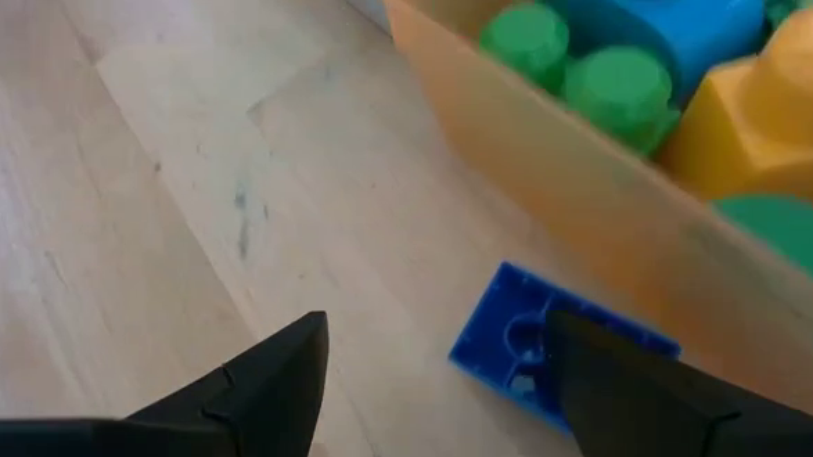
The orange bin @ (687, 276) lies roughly 2 inches from the fingertips.
